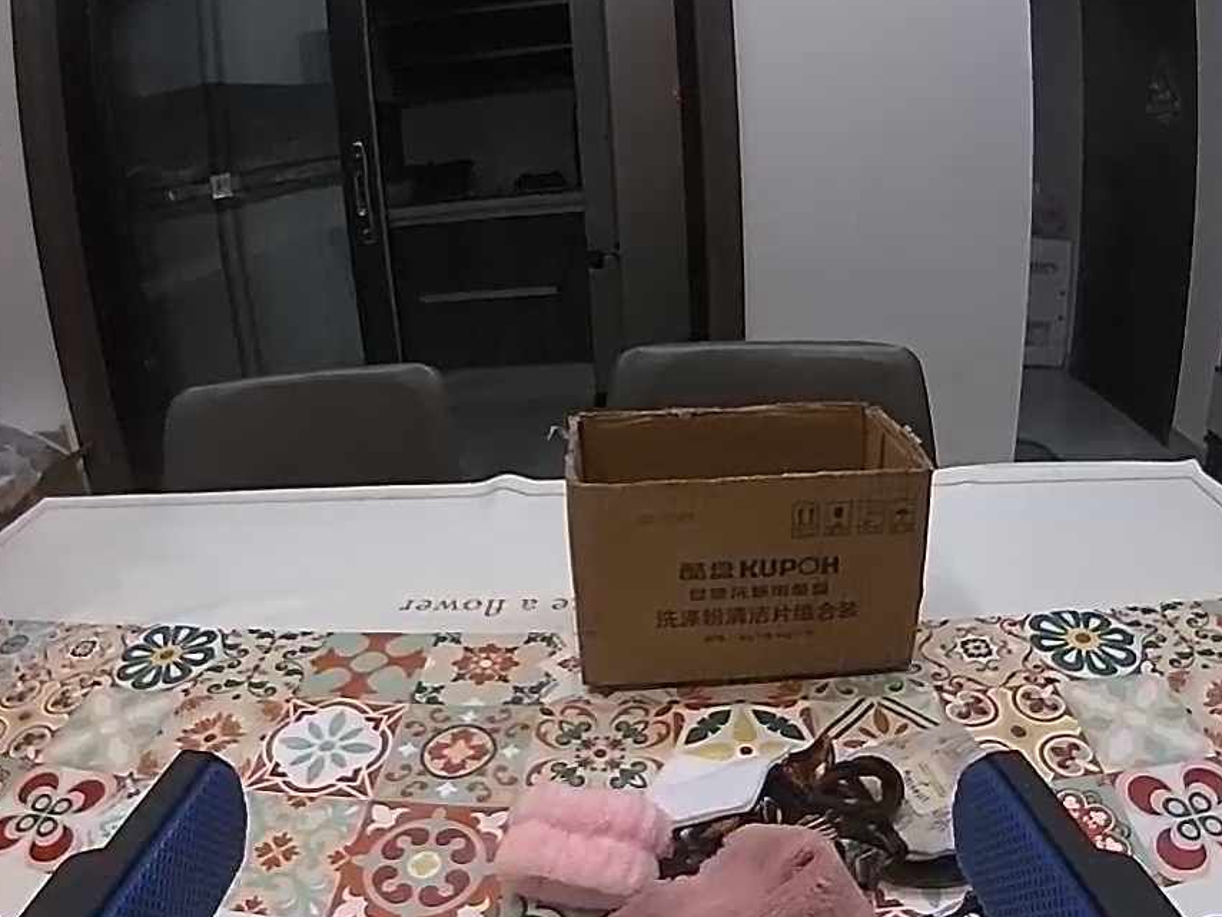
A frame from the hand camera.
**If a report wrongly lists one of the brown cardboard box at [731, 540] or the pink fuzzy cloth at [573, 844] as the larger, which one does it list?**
the pink fuzzy cloth

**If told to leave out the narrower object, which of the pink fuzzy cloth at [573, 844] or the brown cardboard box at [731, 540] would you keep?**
the brown cardboard box

